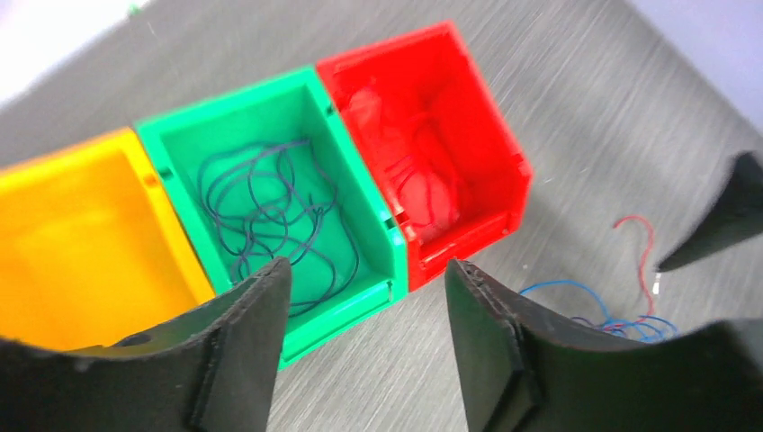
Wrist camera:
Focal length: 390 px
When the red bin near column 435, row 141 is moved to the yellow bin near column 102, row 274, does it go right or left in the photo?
left
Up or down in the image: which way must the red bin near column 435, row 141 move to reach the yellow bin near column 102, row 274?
down
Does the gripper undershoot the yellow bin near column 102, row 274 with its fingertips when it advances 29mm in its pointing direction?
yes
